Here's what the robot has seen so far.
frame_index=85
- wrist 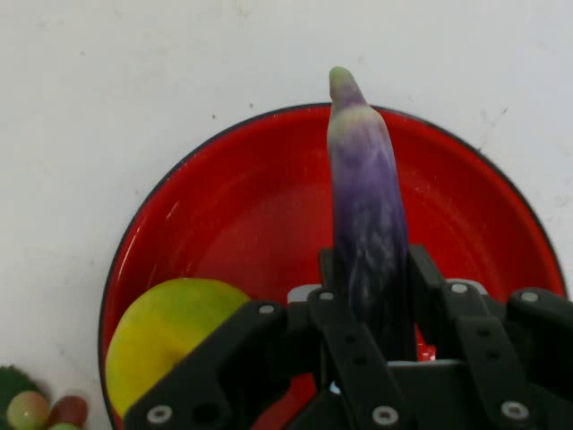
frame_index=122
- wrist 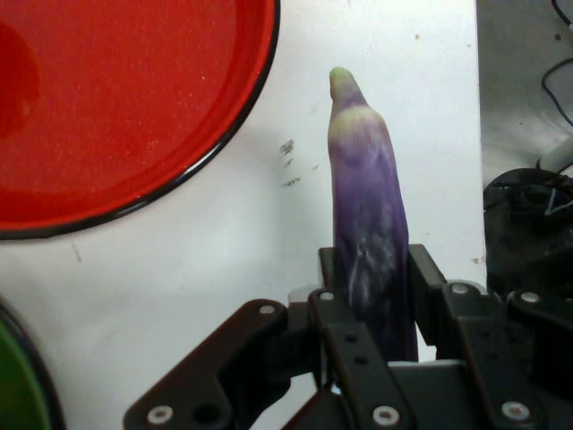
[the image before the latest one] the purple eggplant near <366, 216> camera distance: 19cm
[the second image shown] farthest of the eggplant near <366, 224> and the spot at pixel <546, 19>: The spot at pixel <546, 19>
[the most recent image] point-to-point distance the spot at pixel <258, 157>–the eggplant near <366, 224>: 12cm
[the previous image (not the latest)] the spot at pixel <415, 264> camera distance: 18cm
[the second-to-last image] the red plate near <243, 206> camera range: 32cm
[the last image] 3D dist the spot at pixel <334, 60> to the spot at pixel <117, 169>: 14cm
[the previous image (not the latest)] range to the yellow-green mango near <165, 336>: 25cm
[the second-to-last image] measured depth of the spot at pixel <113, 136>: 36cm
